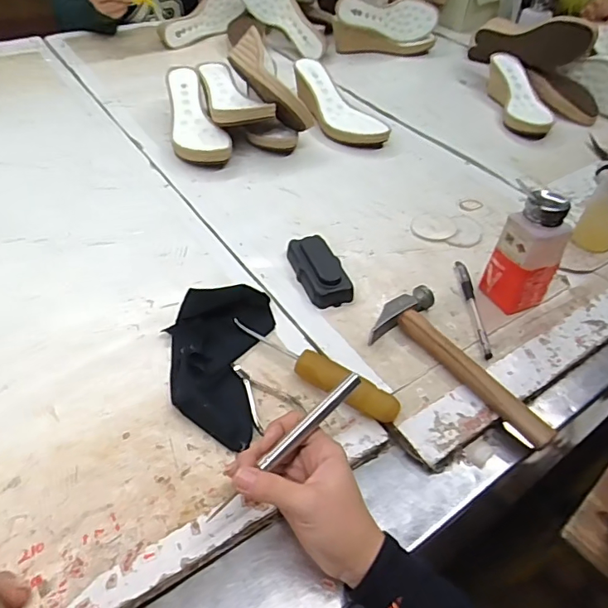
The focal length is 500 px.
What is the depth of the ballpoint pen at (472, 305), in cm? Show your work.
Edges: (458, 261), (490, 360)
True size across the line of sight ≈ 11.8 cm
Apparent size = √((490 - 458)² + (360 - 261)²) = 104 px
Distance = focal length × true size / apparent size = 500 × 11.8 / 104 = 56.7 cm
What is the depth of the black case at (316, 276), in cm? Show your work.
Edges: (300, 238), (338, 306)
True size across the line of sight ≈ 9.2 cm
Apparent size = √((338 - 300)² + (306 - 238)²) = 78 px
Distance = focal length × true size / apparent size = 500 × 9.2 / 78 = 59.0 cm
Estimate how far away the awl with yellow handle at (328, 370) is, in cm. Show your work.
Edges: (235, 323), (398, 416)
True size across the line of sight ≈ 18.2 cm
Apparent size = √((398 - 235)² + (416 - 323)²) = 188 px
Distance = focal length × true size / apparent size = 500 × 18.2 / 188 = 48.4 cm
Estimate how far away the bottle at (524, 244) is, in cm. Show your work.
Edges: (555, 192), (502, 312)
True size across the line of sight ≈ 14.0 cm
Apparent size = √((555 - 502)² + (312 - 192)²) = 131 px
Distance = focal length × true size / apparent size = 500 × 14.0 / 131 = 53.4 cm
